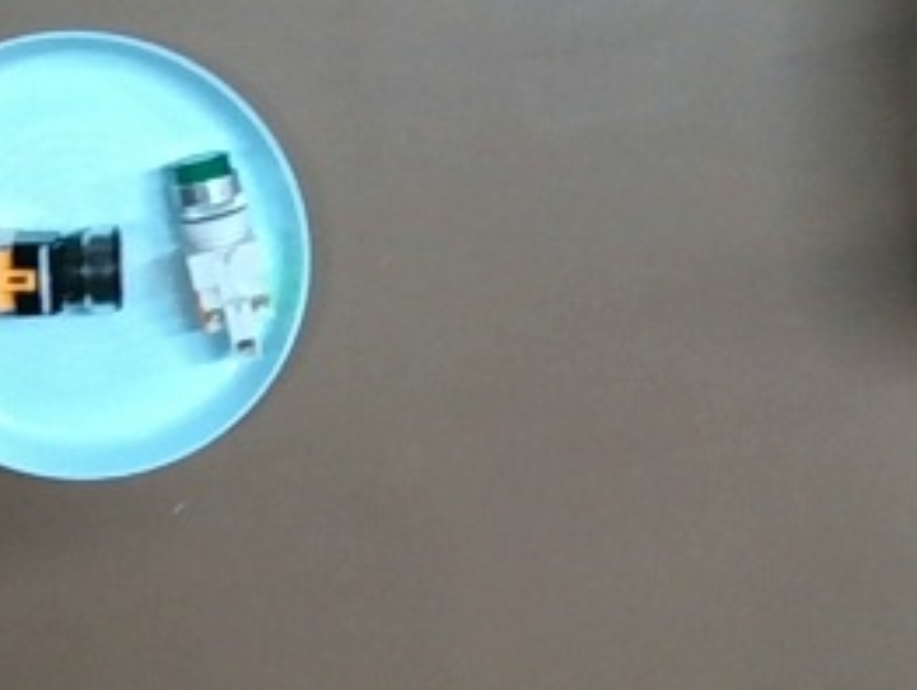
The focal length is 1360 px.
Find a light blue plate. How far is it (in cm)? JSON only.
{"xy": [50, 127], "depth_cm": 54.6}
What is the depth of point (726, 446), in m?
0.617
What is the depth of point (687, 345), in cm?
60.2
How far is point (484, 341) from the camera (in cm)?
59.2
